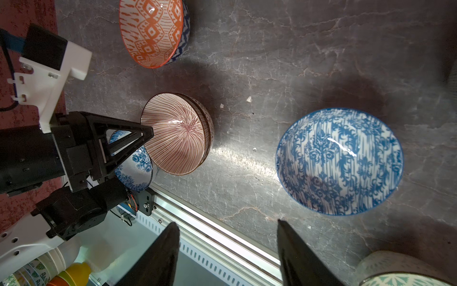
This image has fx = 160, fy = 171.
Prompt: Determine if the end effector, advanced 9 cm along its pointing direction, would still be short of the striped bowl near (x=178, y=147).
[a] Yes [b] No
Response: a

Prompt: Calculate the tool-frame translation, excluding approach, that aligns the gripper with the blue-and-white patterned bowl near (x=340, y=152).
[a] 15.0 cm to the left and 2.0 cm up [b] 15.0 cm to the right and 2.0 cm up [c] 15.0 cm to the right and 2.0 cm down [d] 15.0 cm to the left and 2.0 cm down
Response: c

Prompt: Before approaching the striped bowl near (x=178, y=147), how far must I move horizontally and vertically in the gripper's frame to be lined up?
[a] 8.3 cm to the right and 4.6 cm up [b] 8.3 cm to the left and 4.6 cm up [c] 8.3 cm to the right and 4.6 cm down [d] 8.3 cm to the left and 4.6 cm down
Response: d

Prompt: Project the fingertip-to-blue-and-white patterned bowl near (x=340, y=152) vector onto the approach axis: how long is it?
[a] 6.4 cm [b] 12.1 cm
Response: b

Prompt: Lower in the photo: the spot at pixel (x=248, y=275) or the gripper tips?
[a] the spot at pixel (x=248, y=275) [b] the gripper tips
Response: a

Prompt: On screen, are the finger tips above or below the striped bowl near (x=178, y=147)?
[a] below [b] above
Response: a

